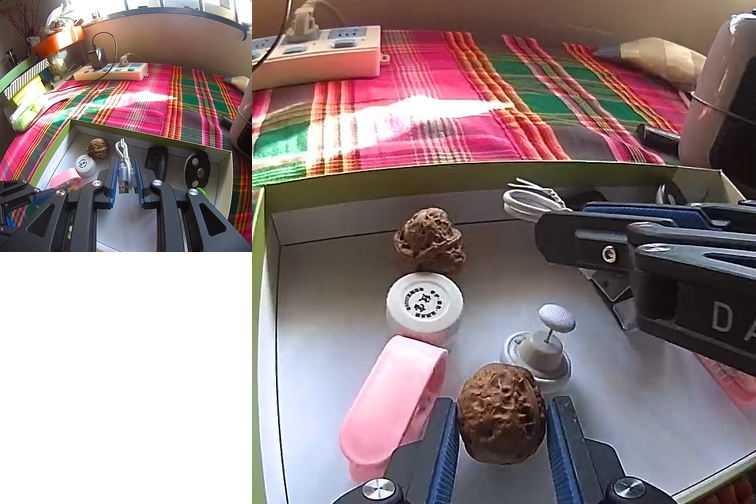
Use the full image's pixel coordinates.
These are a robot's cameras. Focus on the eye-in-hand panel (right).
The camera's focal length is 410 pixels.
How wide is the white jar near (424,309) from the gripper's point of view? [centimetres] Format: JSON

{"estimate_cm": 2.7}

